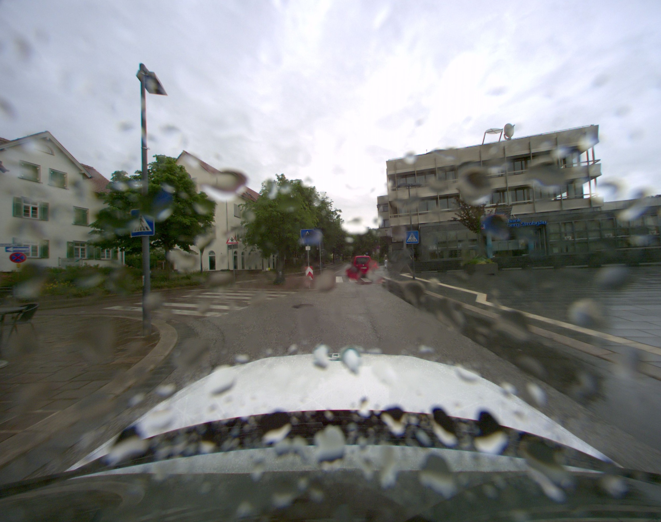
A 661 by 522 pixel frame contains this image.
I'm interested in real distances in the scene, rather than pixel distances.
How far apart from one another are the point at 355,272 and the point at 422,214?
1615 centimetres

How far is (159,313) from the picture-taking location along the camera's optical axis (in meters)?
8.15

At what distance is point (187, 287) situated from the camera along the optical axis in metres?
18.0

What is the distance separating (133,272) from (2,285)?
1987 centimetres

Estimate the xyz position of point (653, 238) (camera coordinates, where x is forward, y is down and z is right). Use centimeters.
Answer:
(2210, -187, 2842)

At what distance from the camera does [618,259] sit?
1773 cm

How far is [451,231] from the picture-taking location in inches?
1053

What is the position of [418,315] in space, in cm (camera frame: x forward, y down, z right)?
(678, 150, 229)

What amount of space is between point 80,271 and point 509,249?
37546mm

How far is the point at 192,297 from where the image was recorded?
38.8ft

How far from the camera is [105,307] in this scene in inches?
384

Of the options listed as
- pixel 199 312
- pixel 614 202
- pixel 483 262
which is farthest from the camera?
pixel 614 202

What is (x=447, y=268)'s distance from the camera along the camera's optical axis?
20.6 m

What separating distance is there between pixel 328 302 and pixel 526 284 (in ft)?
29.1

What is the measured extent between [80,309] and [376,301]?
11343 millimetres

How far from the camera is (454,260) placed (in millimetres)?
21916

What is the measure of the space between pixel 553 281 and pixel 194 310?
15061 millimetres

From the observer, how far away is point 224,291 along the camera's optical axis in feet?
44.7

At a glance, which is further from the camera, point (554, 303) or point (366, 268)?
point (366, 268)

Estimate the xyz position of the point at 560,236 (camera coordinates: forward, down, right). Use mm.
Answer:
(23973, -2229, 21853)

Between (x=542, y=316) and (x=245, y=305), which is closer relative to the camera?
(x=542, y=316)

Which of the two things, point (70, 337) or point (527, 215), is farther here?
point (527, 215)

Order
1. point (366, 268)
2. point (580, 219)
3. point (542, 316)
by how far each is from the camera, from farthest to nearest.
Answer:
point (580, 219) → point (366, 268) → point (542, 316)
